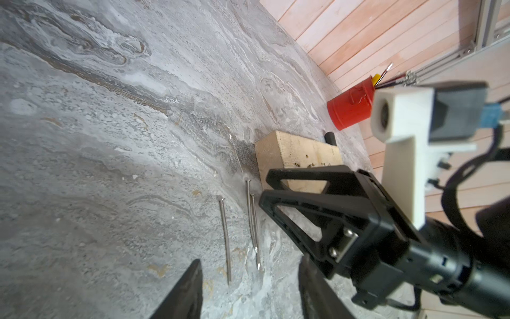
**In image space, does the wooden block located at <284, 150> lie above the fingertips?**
Yes.

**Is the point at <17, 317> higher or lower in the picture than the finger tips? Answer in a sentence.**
The point at <17, 317> is lower in the picture.

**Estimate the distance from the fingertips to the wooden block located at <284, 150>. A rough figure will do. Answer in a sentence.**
Measured from the fingertips, the wooden block located at <284, 150> is 14 centimetres away.

